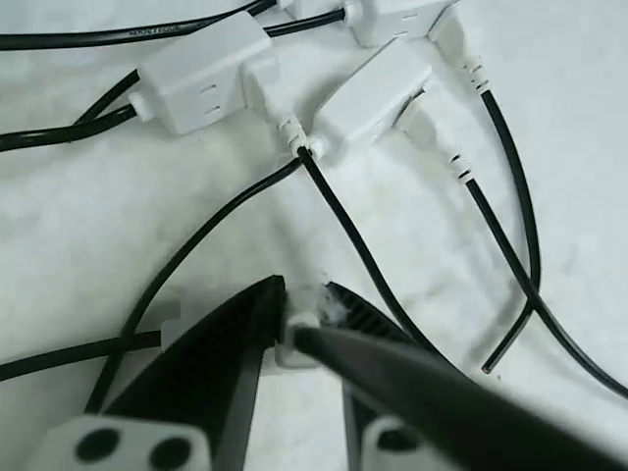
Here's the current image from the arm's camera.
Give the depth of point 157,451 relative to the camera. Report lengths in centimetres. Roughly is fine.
6cm
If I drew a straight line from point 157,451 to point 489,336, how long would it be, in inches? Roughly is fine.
5in
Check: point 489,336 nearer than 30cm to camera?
Yes
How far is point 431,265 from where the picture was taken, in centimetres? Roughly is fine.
17cm
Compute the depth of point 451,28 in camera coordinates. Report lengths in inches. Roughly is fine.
8in
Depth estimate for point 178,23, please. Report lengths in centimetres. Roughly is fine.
18cm
